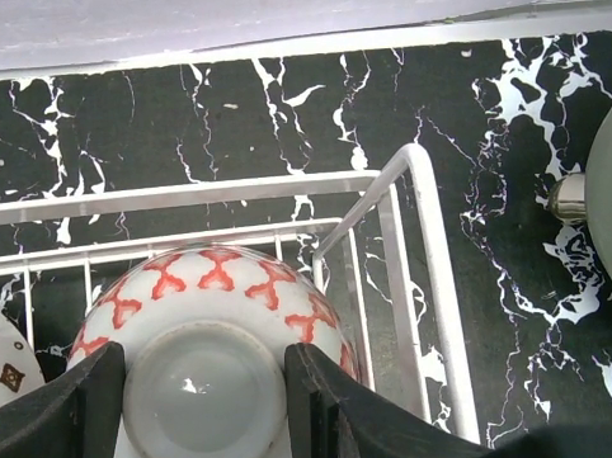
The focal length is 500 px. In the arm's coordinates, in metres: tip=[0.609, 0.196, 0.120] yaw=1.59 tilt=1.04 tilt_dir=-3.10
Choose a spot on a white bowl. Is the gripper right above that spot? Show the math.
White bowl: pixel (205, 320)
Spot straight below the gripper: (208, 352)
Gap right in the image ≈ 0.000 m
Gap up in the image ≈ 0.008 m
Image right, in the arm's axes = (cos(yaw), sin(yaw)) = (cos(1.59), sin(1.59)) = (-0.019, 1.000)
Image up, in the arm's axes = (-sin(yaw), cos(yaw)) = (-1.000, -0.019)
Move = gap right · image right + gap up · image up = 0.000 · (-0.019, 1.000) + 0.008 · (-1.000, -0.019) = (-0.008, 0.000) m
Target = tip + move = (0.609, 0.196) + (-0.008, 0.000) = (0.601, 0.196) m
Distance to move = √((-0.008)² + 0.000²) = 0.008 m
Lined up (within 0.02 m)? 0.008 < 0.02, so yes
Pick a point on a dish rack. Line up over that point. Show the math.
Dish rack: pixel (377, 190)
Spot straight below the gripper: (208, 352)
Gap right in the image ≈ 0.050 m
Gap up in the image ≈ 0.047 m
Image right, in the arm's axes = (cos(yaw), sin(yaw)) = (cos(1.59), sin(1.59)) = (-0.019, 1.000)
Image up, in the arm's axes = (-sin(yaw), cos(yaw)) = (-1.000, -0.019)
Move = gap right · image right + gap up · image up = 0.050 · (-0.019, 1.000) + 0.047 · (-1.000, -0.019) = (-0.048, 0.049) m
Target = tip + move = (0.609, 0.196) + (-0.048, 0.049) = (0.561, 0.245) m
Distance to move = √((-0.048)² + 0.049²) = 0.069 m
Lined up already (within 0.02 m)? 0.069 ≥ 0.02, so no
